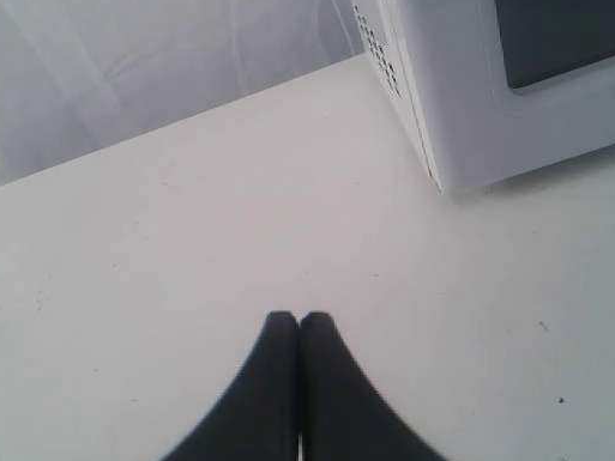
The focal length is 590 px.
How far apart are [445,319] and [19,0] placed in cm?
55.0

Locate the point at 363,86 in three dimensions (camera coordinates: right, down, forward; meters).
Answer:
(0.058, -0.148, 0.603)

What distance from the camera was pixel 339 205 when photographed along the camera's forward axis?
43.4 centimetres

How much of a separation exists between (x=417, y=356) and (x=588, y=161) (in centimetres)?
18.7

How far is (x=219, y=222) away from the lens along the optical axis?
0.469 m

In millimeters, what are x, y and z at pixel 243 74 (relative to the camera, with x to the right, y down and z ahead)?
(-75, -184, 687)

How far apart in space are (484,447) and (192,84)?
54.6cm

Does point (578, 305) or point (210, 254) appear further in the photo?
point (210, 254)

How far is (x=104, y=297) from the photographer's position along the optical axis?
433 millimetres

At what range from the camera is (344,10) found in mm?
659

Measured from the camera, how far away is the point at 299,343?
0.336 feet

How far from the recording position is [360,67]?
2.116 ft

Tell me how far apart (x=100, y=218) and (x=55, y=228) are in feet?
0.163

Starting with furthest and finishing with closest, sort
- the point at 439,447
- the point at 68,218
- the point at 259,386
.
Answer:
the point at 68,218
the point at 439,447
the point at 259,386

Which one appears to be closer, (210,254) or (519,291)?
(519,291)

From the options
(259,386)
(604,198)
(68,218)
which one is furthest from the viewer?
(68,218)

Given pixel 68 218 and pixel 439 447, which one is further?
pixel 68 218

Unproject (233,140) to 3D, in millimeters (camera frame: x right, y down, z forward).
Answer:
(-76, -92, 598)

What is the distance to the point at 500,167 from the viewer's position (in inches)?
14.22

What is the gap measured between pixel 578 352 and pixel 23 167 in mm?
657

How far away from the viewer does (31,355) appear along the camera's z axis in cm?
40.3

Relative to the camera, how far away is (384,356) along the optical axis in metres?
0.308

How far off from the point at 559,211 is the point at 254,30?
0.424 meters
